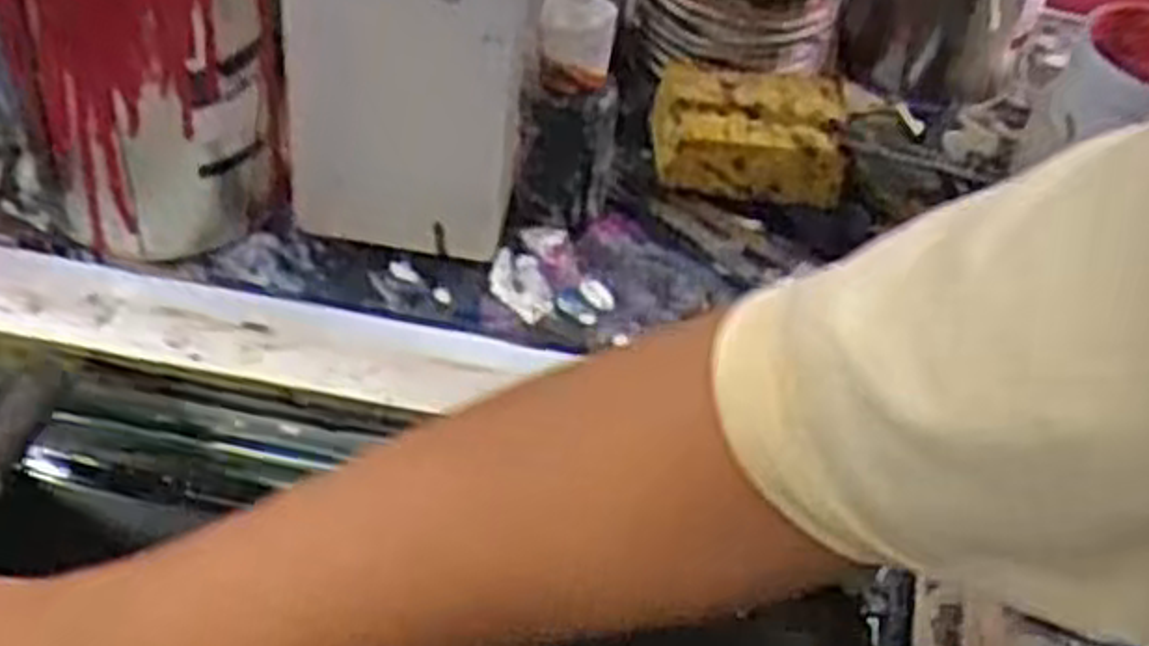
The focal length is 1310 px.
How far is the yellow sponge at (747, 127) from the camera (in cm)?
67.1
